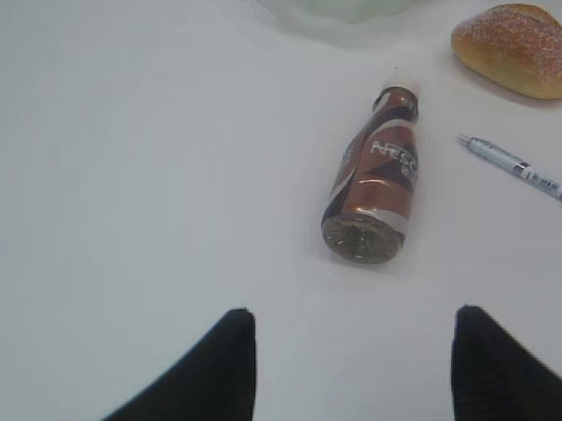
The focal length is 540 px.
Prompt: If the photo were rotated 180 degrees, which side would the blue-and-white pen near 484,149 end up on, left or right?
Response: Left

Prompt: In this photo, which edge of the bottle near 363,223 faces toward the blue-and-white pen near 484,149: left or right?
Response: Right

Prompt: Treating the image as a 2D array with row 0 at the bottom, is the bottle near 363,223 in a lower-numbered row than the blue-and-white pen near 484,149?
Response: Yes

